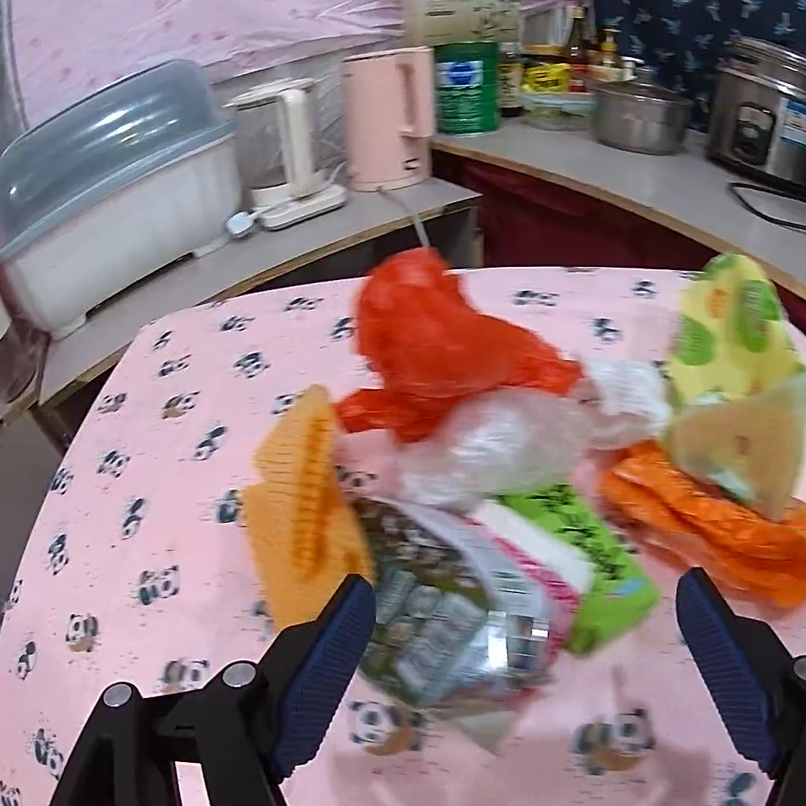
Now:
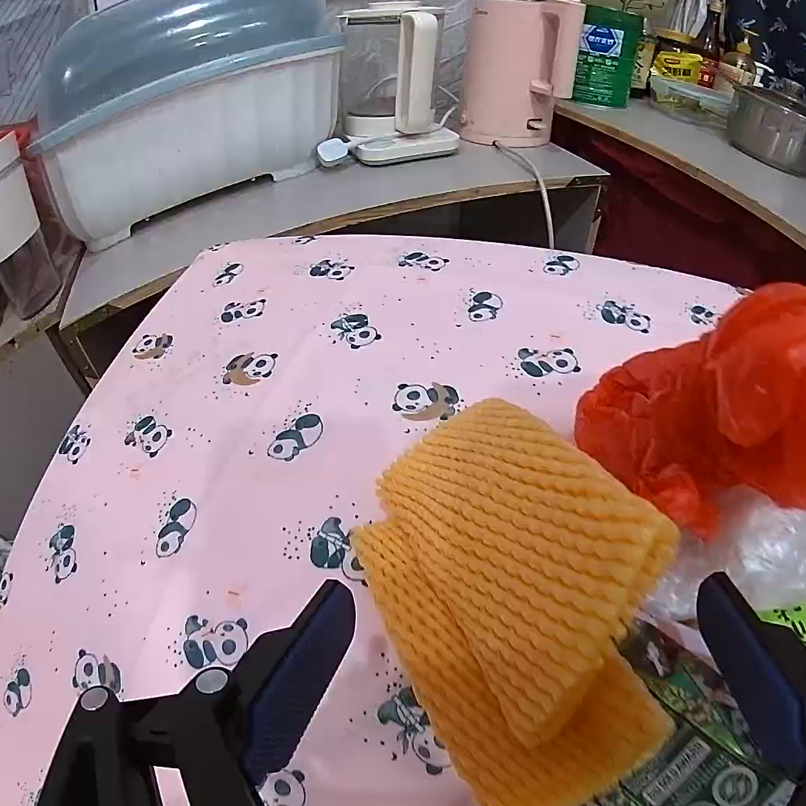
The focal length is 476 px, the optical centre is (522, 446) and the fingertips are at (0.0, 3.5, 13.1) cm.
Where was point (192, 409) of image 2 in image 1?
[141, 440]
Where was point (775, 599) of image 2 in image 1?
[494, 479]
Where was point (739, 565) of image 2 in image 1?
[450, 455]
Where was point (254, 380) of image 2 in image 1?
[183, 412]
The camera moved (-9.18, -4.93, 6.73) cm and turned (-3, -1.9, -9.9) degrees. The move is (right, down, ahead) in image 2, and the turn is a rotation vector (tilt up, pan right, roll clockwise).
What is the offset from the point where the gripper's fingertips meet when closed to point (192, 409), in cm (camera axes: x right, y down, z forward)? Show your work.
Match in image 1: (141, 440)
Lens distortion: too large to triangulate
Depth by eye ~ 23.0 cm
Right of the camera ~ -19.4 cm
Down from the camera ~ -2.2 cm
Offset = (right, down, depth) - fingertips = (-19.4, -2.2, 23.0) - (0.0, 3.5, 13.1) = (-19.4, -5.7, 9.9) cm
Is that point where the fingertips would close? no
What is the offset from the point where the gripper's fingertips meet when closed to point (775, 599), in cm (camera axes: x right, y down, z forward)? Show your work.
Match in image 1: (494, 479)
Lens distortion: too large to triangulate
Depth by eye ~ 13.8 cm
Right of the camera ~ 8.5 cm
Down from the camera ~ 5.1 cm
Offset = (right, down, depth) - fingertips = (8.5, 5.1, 13.8) - (0.0, 3.5, 13.1) = (8.5, 1.6, 0.7) cm
Is that point where the fingertips would close? no
